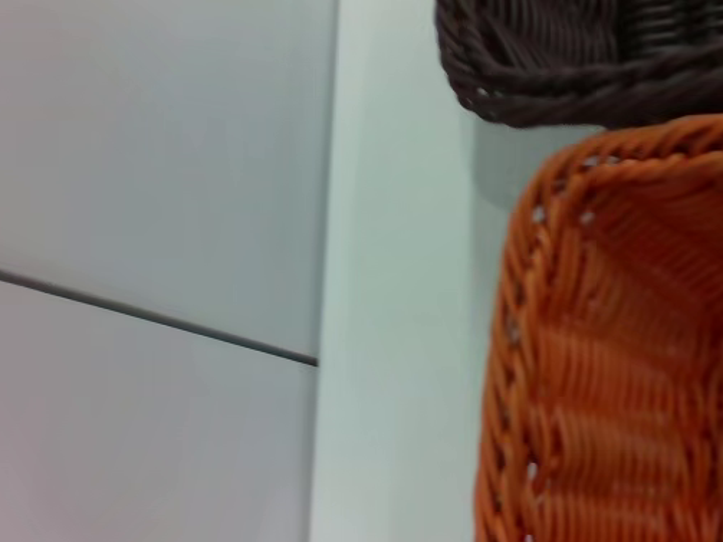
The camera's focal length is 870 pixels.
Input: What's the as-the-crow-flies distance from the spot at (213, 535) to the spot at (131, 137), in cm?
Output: ~17.2 cm
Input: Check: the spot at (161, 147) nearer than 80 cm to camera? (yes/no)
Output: yes
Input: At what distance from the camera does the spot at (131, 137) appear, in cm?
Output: ~36.4 cm
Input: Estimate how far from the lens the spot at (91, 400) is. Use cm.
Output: ~33.5 cm
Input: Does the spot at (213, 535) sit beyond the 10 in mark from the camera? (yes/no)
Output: yes
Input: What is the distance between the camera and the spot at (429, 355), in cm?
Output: ~37.2 cm
